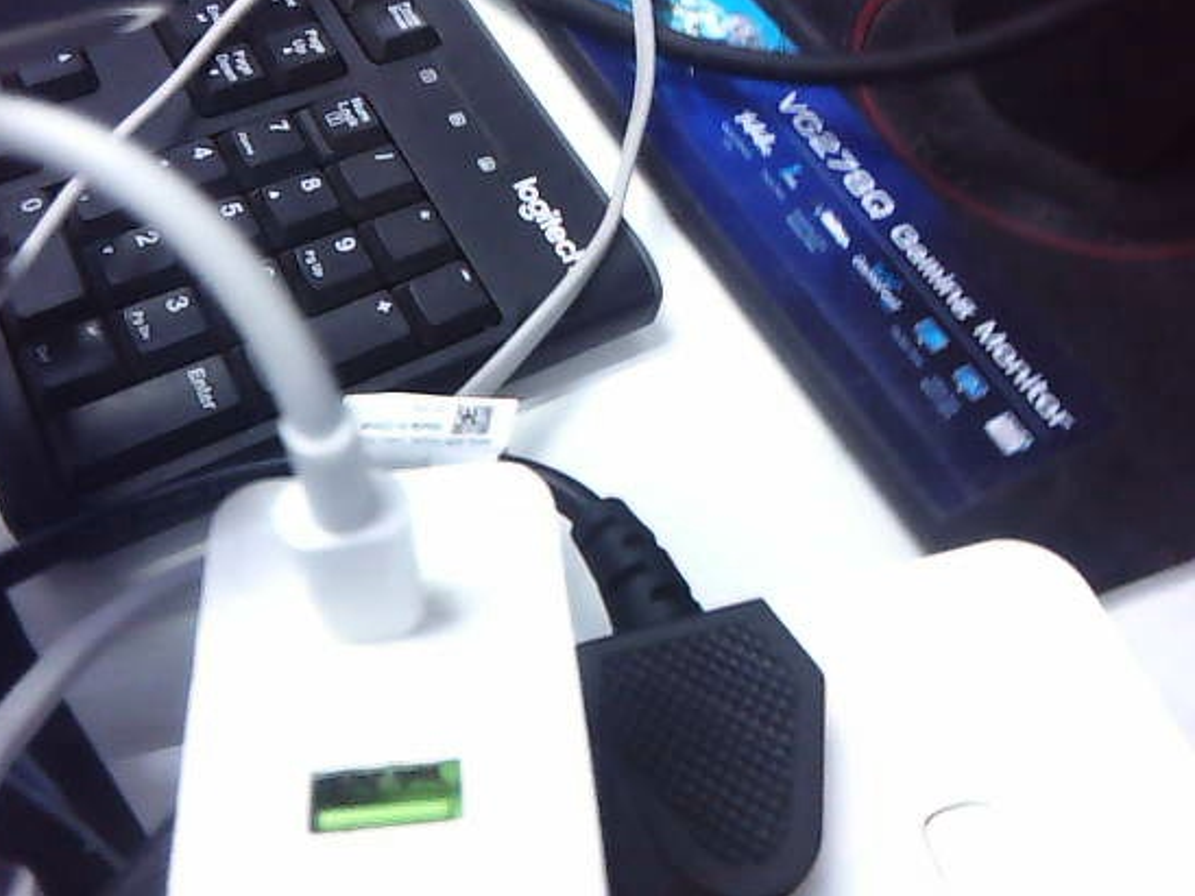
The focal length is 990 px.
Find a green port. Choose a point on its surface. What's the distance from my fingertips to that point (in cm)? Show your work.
Where the fingertips would meet: pixel (417, 759), depth ≈ 9.6 cm
Green port: pixel (384, 798), depth ≈ 8.5 cm
Ahead = object depth - fingertip depth = 8.5 - 9.6 = -1.1 cm
Right of the fingertips ≈ -0.2 cm
Down from the fingertips ≈ -0.1 cm
Straight-line distance = sqrt(ahead^2 + right^2 + down^2) = sqrt((-1.1)^2 + (-0.2)^2 + (-0.1)^2) = 1.1 cm
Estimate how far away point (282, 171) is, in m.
0.232
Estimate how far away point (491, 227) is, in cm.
22.9
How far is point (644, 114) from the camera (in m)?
0.262
